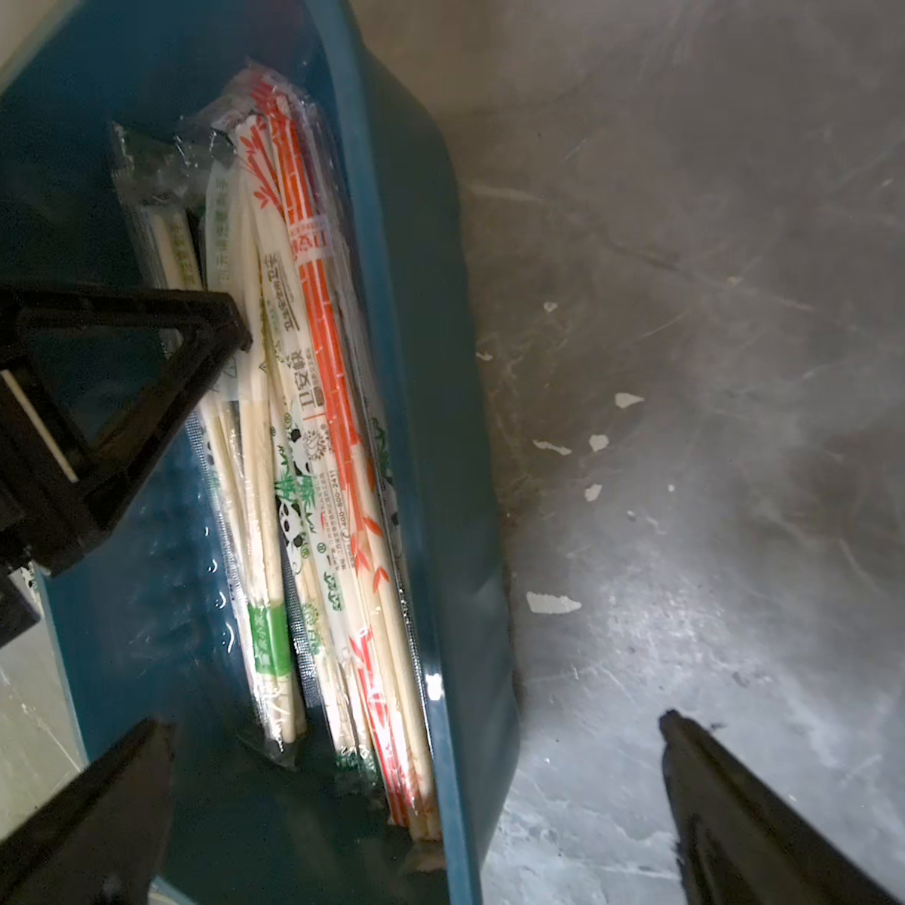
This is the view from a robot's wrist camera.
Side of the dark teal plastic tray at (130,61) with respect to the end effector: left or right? left
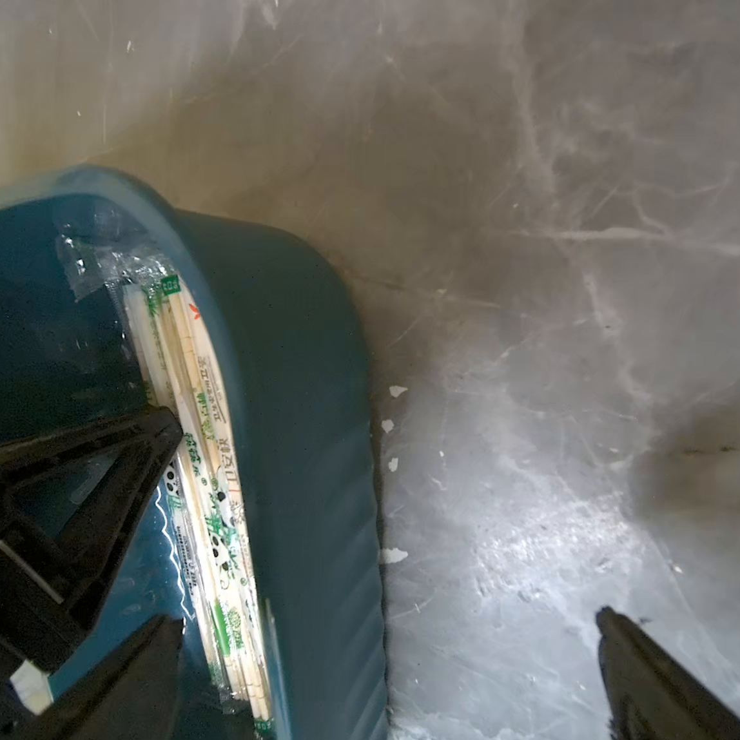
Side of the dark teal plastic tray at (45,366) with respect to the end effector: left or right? left
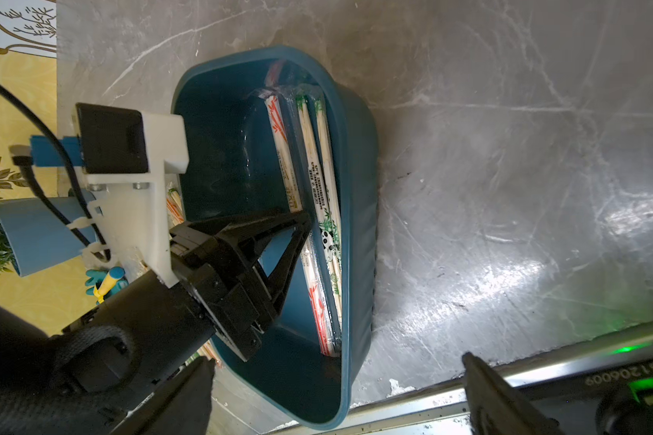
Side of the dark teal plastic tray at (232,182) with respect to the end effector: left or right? left
